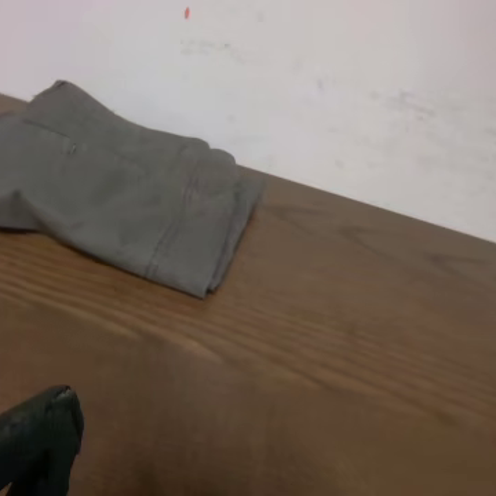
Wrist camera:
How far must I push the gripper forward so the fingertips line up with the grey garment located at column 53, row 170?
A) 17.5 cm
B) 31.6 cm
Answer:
B
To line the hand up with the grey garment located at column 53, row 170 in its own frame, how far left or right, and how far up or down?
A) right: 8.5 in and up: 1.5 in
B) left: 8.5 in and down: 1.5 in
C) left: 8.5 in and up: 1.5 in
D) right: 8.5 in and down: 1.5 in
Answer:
B
